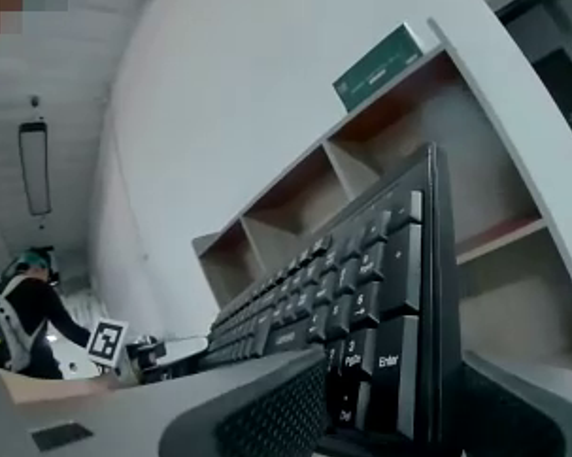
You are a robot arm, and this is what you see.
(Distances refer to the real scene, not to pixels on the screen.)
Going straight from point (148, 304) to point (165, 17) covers 162.5 centimetres.
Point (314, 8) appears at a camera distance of 61.0 centimetres.
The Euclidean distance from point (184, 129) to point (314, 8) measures 71.2 centimetres.
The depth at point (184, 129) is 114.1 centimetres.
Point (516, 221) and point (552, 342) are 27.0 centimetres apart.
